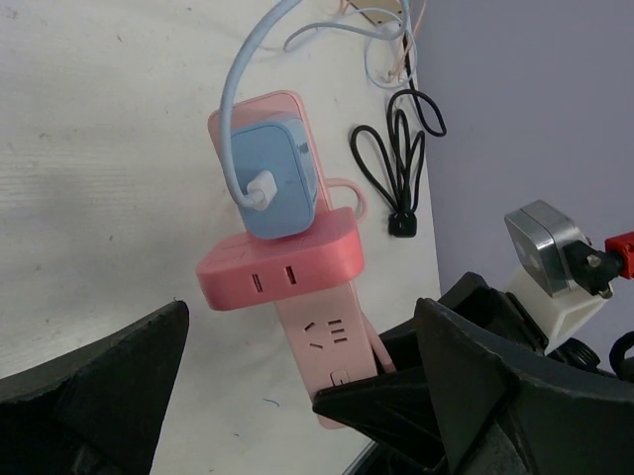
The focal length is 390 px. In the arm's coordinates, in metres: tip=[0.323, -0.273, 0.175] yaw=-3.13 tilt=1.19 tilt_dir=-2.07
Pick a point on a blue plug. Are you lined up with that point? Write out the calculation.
Blue plug: at (271, 143)
Where the gripper would land, going straight down: (111, 293)
Gap right in the image ~ -0.020 m (measured parallel to the ground, though from here the point appears right of the landing spot)
Gap up in the image ~ 0.057 m
Image right, in the arm's axes = (cos(yaw), sin(yaw)) = (cos(-3.13), sin(-3.13)) = (-1.000, -0.012)
Image up, in the arm's axes = (-sin(yaw), cos(yaw)) = (0.012, -1.000)
Move = gap right * image right + gap up * image up = -0.020 * (-1.000, -0.012) + 0.057 * (0.012, -1.000) = (0.021, -0.057) m
New position = tip + move = (0.323, -0.273) + (0.021, -0.057) = (0.344, -0.330) m
Length of the move = sqrt(0.021**2 + (-0.057)**2) = 0.061 m
Lined up (within 0.02 m)? 0.061 >= 0.02, so no
